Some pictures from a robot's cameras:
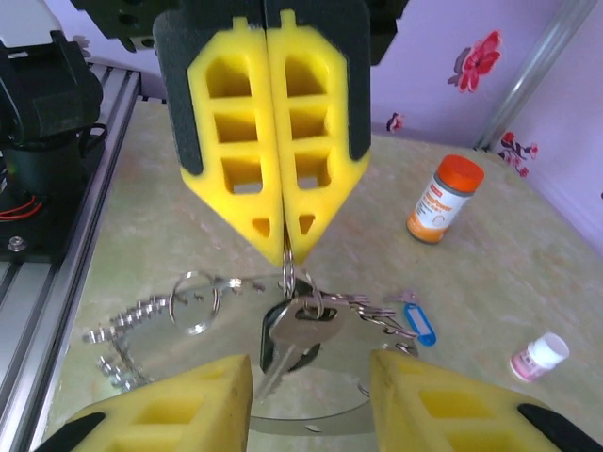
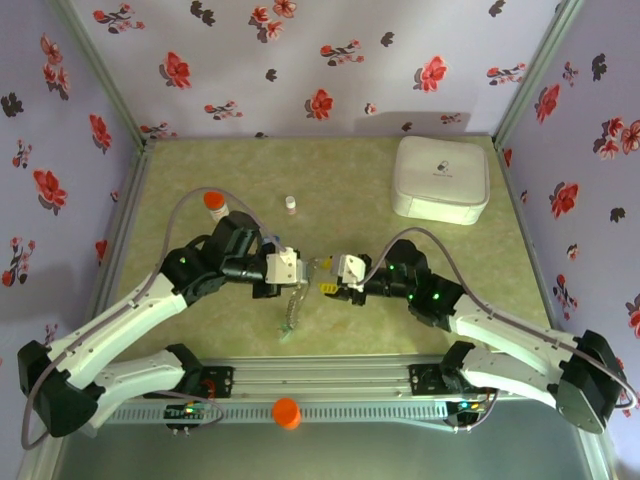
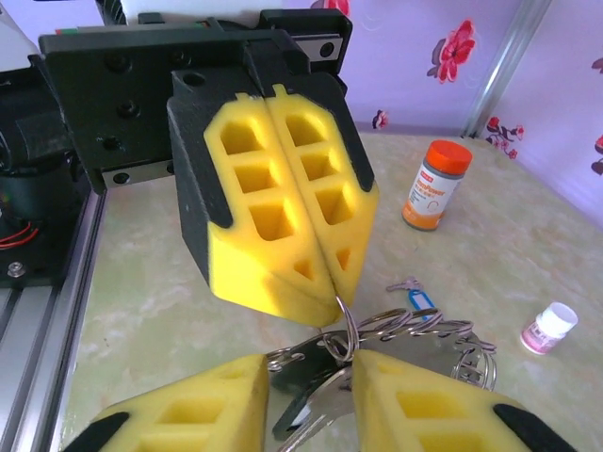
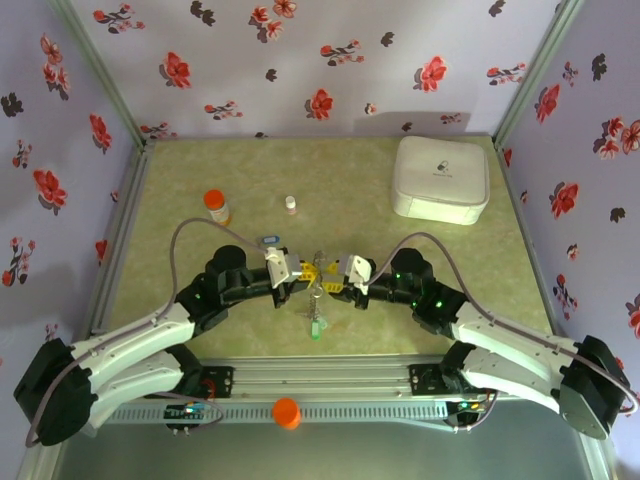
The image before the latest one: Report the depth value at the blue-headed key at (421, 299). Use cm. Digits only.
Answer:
38.6
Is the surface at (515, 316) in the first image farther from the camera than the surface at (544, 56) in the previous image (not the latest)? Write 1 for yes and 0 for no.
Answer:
0
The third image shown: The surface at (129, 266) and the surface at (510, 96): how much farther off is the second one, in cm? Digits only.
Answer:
40.5
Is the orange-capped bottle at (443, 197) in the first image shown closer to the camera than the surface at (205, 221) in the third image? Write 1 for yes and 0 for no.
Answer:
0
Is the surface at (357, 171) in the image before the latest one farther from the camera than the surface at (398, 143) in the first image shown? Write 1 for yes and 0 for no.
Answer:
0
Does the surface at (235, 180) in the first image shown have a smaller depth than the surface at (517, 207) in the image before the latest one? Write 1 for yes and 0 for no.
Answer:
1
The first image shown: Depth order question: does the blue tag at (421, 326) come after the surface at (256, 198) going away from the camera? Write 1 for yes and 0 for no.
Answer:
1
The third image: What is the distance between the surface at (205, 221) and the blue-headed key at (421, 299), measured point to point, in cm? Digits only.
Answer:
34.0
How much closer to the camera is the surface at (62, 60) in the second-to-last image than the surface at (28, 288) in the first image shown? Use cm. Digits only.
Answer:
21.3
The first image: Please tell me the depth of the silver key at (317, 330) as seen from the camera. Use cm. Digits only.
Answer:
11.3
